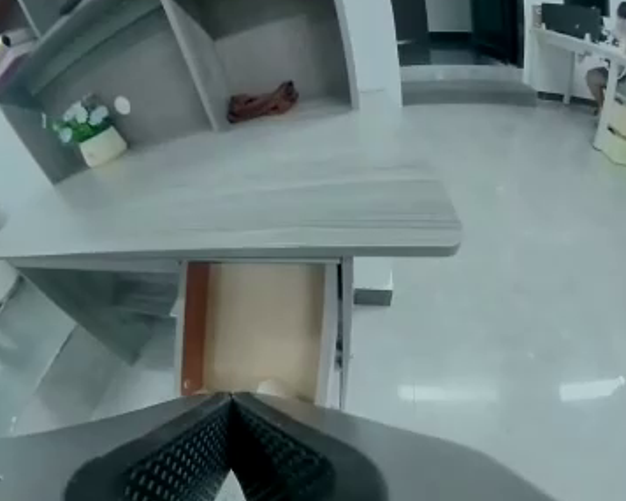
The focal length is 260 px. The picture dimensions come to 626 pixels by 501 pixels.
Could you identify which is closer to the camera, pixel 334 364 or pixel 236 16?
pixel 334 364

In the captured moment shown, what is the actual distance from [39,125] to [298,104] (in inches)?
29.70

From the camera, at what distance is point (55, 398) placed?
55.6 cm

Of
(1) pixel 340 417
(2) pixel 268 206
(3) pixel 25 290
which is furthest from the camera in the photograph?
(3) pixel 25 290

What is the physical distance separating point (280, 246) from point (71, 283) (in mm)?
815

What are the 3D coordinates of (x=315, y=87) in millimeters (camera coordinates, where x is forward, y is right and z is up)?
(492, 19, 323)

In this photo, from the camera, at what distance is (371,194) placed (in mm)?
234

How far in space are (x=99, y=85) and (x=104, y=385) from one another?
108.3 centimetres

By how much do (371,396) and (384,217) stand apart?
733 millimetres

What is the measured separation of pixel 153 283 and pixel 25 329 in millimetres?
722

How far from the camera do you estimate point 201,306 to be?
33.8cm

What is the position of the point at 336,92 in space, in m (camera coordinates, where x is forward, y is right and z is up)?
(0.495, 0.059, 0.310)

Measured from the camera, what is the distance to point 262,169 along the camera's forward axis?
30.3cm

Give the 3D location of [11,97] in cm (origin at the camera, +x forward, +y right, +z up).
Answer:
(36.9, -79.0, 45.9)

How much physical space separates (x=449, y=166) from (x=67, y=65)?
6.227 feet

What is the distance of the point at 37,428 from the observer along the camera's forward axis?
0.463 metres

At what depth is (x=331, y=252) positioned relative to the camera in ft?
0.648

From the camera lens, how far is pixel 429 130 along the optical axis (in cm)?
203.2

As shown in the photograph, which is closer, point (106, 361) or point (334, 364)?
point (334, 364)

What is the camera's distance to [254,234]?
0.217 meters

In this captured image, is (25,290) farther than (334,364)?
Yes

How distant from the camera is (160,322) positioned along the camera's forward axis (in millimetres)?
995

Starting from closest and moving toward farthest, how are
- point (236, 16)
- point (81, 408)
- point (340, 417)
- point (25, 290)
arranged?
point (340, 417) < point (236, 16) < point (81, 408) < point (25, 290)
